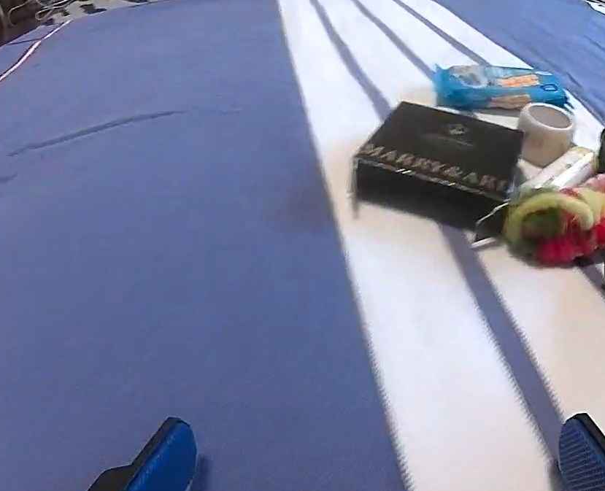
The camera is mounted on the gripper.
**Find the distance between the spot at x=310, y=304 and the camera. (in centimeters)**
16.1cm.

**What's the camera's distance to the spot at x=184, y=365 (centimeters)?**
14.6cm.

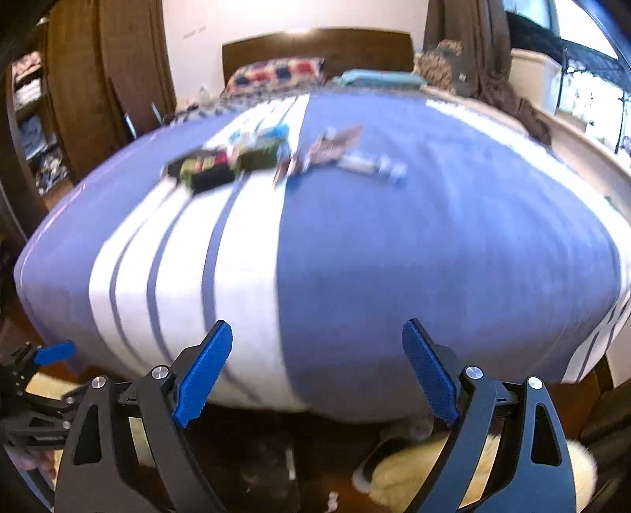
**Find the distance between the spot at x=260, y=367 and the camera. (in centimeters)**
15.3cm.

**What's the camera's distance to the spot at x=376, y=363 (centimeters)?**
14.0cm.

